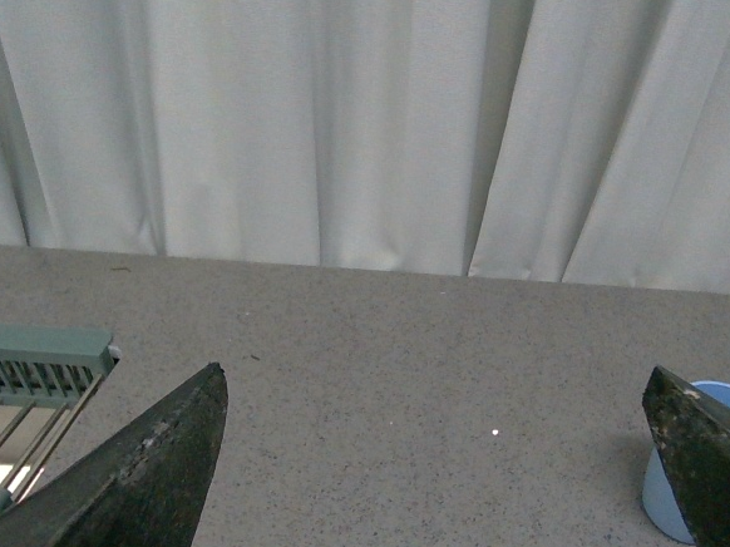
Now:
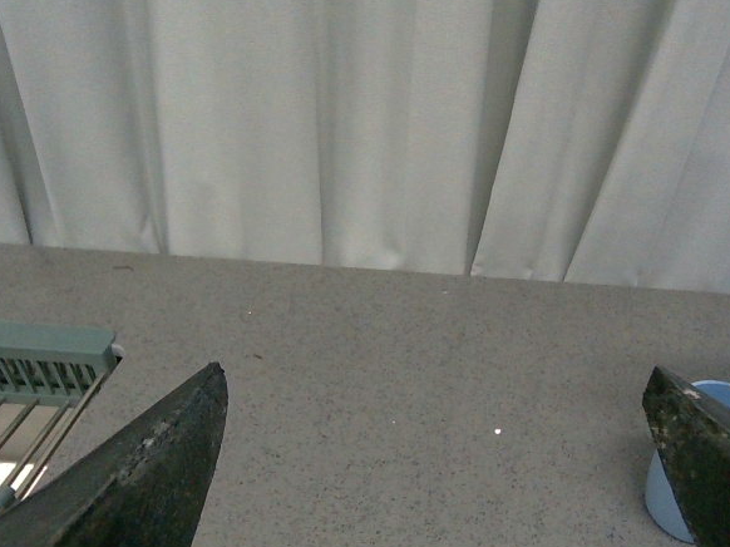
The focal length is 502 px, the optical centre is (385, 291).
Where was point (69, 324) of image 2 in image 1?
[66, 326]
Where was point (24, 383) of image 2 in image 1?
[21, 385]
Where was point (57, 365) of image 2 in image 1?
[53, 367]
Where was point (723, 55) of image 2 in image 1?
[719, 56]
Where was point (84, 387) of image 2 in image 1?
[81, 388]
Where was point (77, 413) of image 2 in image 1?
[74, 415]
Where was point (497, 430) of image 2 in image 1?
[494, 431]
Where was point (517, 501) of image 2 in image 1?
[514, 502]
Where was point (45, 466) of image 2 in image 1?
[42, 468]
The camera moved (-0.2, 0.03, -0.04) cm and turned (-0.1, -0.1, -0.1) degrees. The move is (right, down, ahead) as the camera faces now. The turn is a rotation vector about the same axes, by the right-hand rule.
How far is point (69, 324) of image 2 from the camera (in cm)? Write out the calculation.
In image 1: (66, 326)
Lens distortion: small
With the camera's turn undone = (66, 326) rotated by (0.1, 0.1, 0.1) degrees = (67, 325)
Parallax in x = 67 - 69 = -2 px, too small to triangulate
Depth ~ 53.9 cm
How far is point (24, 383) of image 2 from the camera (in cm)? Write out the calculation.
In image 1: (21, 385)
Lens distortion: small
With the camera's turn undone = (21, 385) rotated by (0.1, 0.1, 0.1) degrees = (22, 383)
Parallax in x = 22 - 24 = -2 px, too small to triangulate
Depth ~ 48.7 cm
